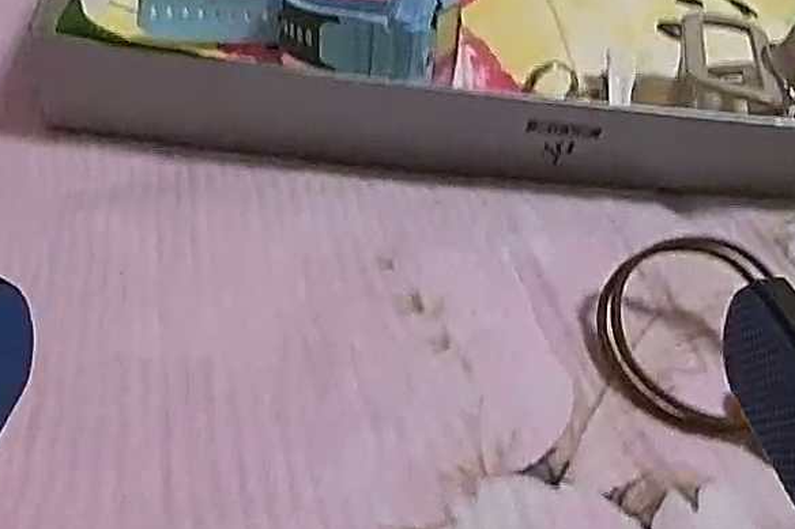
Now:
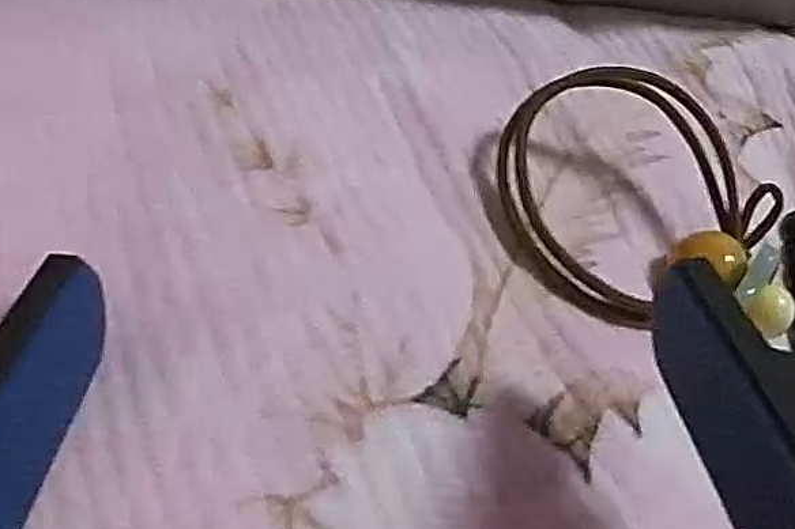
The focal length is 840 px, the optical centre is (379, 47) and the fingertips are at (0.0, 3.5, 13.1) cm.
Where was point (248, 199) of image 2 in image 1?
[403, 333]
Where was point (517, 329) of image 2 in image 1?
[606, 433]
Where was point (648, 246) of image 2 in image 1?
[722, 380]
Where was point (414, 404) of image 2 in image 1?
[518, 475]
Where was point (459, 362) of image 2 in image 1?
[556, 450]
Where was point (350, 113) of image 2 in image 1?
[485, 276]
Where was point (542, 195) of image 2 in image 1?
[634, 339]
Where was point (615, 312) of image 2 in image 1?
[689, 424]
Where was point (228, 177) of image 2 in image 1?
[388, 318]
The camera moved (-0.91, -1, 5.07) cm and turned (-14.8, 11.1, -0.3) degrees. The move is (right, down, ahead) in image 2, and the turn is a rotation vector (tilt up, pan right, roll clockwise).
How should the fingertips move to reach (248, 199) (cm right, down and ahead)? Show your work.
In image 1: (403, 333)
Lens distortion: too large to triangulate
Depth by eye ≈ 14.6 cm
Right of the camera = (x − centre x) × depth / focal length = (248 − 379) × 14.6 / 840 = -2.3 cm
Down from the camera = (y − centre y) × depth / focal length = (199 − 47) × 14.6 / 840 = 2.6 cm
From the fingertips = (right, down, depth) − fingertips = (-2.3, 2.6, 14.6) − (0.0, 3.5, 13.1) = (-2.3, -0.9, 1.5) cm
Between the fingers? no
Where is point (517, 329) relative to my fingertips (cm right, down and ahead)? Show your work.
In image 1: (606, 433)
Lens distortion: too large to triangulate
Depth by eye ≈ 13.7 cm
Right of the camera ≈ 2.4 cm
Down from the camera ≈ 4.8 cm
From the fingertips = (right, down, depth) − fingertips = (2.4, 4.8, 13.7) − (0.0, 3.5, 13.1) = (2.4, 1.3, 0.6) cm
Between the fingers? maybe
